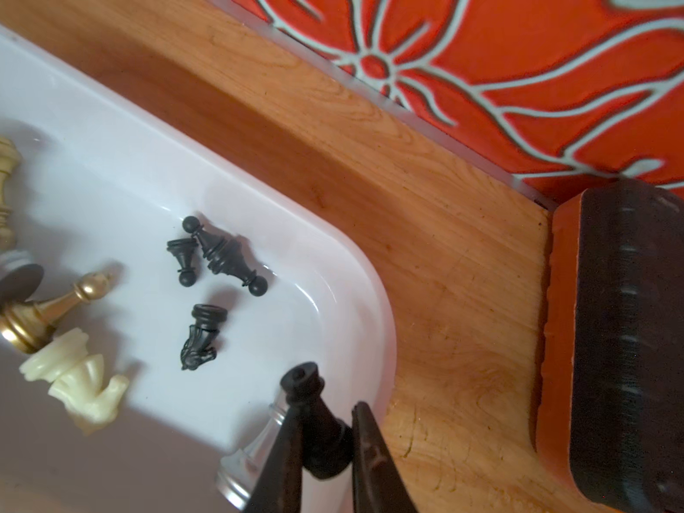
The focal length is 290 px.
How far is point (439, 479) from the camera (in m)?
0.175
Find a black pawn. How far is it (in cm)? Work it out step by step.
Pixel: (221, 250)
Edges: (214, 274), (233, 239)
Apparent span = √((233 − 214)² + (274 − 239)²) = 40 px
Actual span ≈ 2.1 cm
Distance from the camera = focal length × actual span ÷ apparent span = 290 × 2.1 ÷ 40 = 15.2 cm
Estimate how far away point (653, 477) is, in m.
0.145
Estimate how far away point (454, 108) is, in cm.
24.4
